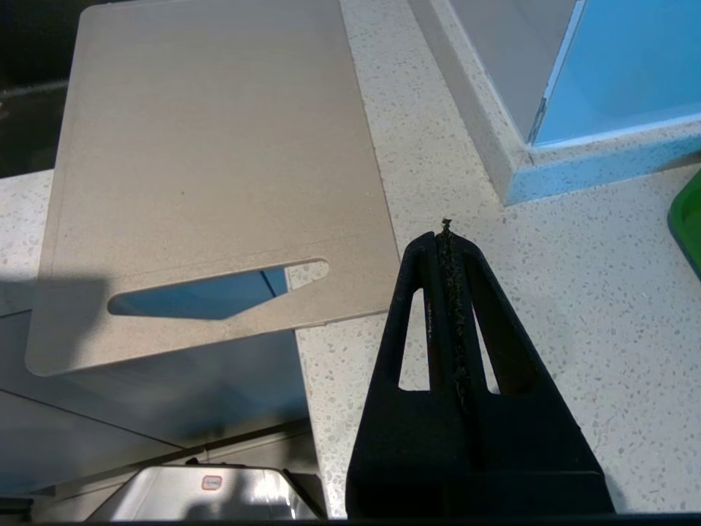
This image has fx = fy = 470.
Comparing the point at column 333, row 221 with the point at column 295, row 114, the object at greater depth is the point at column 295, row 114.
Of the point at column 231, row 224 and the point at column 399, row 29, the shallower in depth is the point at column 231, row 224.
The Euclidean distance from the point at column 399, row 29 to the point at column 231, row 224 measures 25.8 centimeters.
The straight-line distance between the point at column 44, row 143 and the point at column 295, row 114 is 50.3 centimeters.
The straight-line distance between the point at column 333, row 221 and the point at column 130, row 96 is 22.6 centimeters.
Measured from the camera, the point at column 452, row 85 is 39.9 centimeters away.
